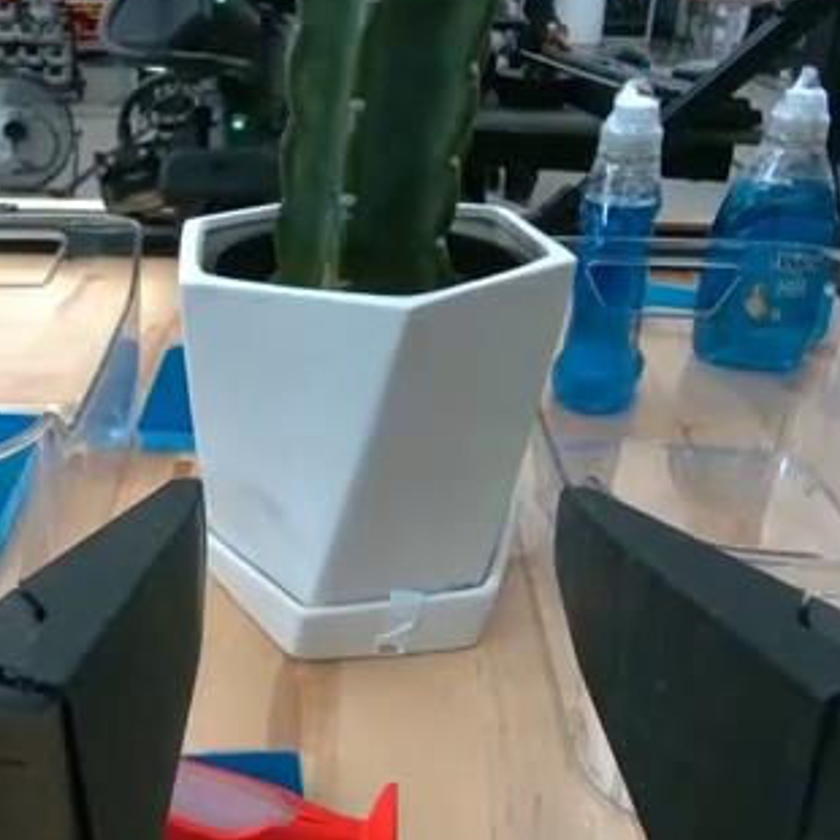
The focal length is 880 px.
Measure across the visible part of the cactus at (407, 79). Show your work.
Actual span ≈ 5.8 cm
Edges: (288, 70), (477, 85)
Span in the image = √((477 − 288)² + (85 − 70)²) = 190 px
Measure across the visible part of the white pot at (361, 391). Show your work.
Actual span ≈ 11.8 cm
Edges: (196, 432), (529, 432)
Span in the image = 529 − 196 = 333 px
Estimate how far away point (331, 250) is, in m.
0.28
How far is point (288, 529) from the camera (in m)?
0.31
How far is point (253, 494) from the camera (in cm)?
31.8
